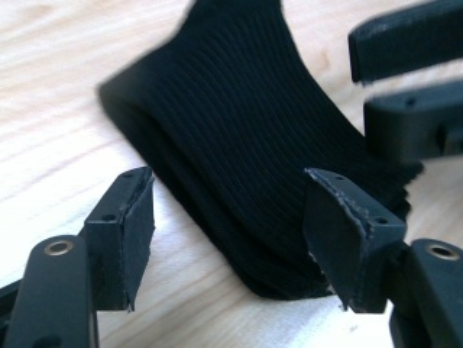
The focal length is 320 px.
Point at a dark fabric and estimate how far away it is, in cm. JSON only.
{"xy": [217, 105], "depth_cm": 11.5}
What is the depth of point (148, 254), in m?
0.104
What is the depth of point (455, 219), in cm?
14.7
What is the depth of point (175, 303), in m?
0.107
